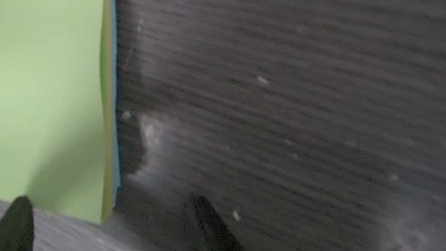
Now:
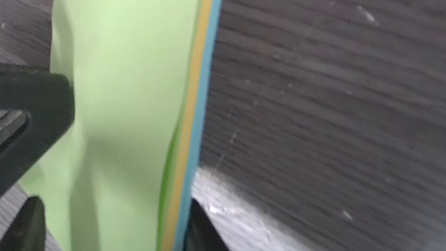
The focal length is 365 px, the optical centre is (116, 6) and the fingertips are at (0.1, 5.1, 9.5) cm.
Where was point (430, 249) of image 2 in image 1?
[345, 95]
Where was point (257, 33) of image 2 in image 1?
out of view
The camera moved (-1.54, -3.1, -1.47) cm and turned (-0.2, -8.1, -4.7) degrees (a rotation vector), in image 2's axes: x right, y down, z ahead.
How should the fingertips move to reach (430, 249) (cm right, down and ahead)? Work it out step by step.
Same point in image 1: (345, 95)
Lens distortion: small, but non-square pixels can throw off triangulation
Depth by eye ≈ 8.5 cm
Right of the camera ≈ 7.4 cm
Down from the camera ≈ 5.3 cm
Offset = (right, down, depth) - fingertips = (7.4, 5.3, 8.5) - (0.1, 5.1, 9.5) = (7.3, 0.2, -1.0) cm
Between the fingers? no
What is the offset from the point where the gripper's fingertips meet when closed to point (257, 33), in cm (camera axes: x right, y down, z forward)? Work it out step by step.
Same point in image 1: out of view, so can't triangulate
Depth by eye ≈ 10.2 cm
Right of the camera = (x - centre x) * depth / focal length = (257 - 116) * 10.2 / 365 = 3.9 cm
Down from the camera = (y - centre y) * depth / focal length = (33 - 6) * 10.2 / 365 = 0.8 cm
Offset = (right, down, depth) - fingertips = (3.9, 0.8, 10.2) - (0.1, 5.1, 9.5) = (3.8, -4.3, 0.7) cm
Between the fingers? no
